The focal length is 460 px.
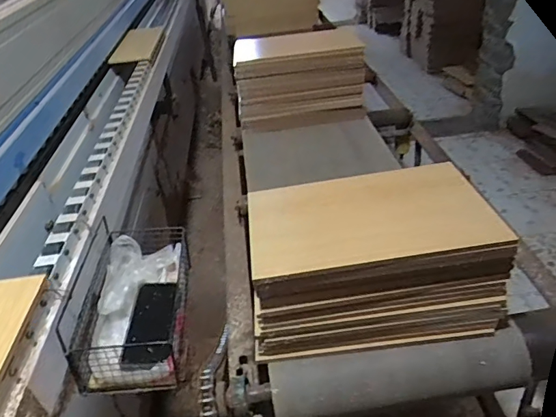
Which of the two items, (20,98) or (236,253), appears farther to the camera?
(236,253)

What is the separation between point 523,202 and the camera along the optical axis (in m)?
2.325

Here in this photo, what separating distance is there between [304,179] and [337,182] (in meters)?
0.412

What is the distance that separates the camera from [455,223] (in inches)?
27.23

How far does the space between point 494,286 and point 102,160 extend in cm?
72.2

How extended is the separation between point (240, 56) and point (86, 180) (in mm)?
1032

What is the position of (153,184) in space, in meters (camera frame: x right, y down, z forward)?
(-0.450, -0.085, 1.677)

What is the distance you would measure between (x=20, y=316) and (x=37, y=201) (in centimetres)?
36.4

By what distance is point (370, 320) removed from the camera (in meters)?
0.706

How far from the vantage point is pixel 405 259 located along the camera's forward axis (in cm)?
64.9

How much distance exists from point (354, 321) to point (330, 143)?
797mm

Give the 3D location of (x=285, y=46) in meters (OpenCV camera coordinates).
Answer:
(0.028, -0.575, 1.651)

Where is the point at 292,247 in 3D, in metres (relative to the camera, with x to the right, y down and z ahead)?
(0.021, 0.057, 0.688)

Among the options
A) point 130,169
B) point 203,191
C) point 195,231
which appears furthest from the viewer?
point 203,191

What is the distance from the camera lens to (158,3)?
7.516 feet

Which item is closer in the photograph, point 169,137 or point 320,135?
point 320,135

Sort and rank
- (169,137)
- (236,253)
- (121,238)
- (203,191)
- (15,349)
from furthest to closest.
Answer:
(203,191)
(169,137)
(236,253)
(121,238)
(15,349)

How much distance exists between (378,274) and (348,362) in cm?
16.2

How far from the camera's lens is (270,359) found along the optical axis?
727mm

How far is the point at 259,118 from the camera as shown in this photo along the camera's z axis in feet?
4.792

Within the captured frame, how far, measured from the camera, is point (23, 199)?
799mm

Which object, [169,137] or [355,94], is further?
[169,137]

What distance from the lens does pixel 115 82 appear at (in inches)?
56.27
